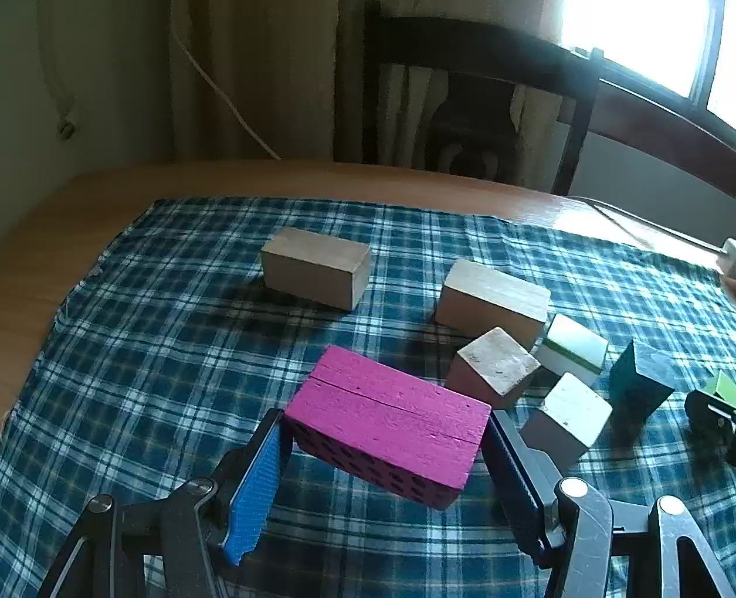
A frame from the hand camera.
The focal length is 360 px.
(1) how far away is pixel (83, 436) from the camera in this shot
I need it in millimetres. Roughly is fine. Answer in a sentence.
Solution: Along the camera's viewing axis, pixel (83, 436) is 135 millimeters out.
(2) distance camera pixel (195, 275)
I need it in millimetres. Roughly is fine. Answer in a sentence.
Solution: Pixel (195, 275) sits 232 millimeters from the camera.
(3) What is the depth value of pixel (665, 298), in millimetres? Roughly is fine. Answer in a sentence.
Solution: By my estimate, pixel (665, 298) is 245 millimeters from the camera.
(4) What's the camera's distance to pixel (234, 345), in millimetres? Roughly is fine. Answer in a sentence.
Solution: Along the camera's viewing axis, pixel (234, 345) is 189 millimeters out.
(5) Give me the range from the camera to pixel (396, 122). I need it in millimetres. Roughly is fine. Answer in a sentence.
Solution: Pixel (396, 122) sits 570 millimeters from the camera.
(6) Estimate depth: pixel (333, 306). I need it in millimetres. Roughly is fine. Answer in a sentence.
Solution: The depth at pixel (333, 306) is 214 millimeters.
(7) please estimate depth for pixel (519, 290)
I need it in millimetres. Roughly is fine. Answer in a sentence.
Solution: From the lens, pixel (519, 290) is about 190 millimeters away.
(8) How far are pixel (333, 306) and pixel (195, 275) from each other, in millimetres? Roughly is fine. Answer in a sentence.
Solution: The distance from pixel (333, 306) to pixel (195, 275) is 105 millimeters.
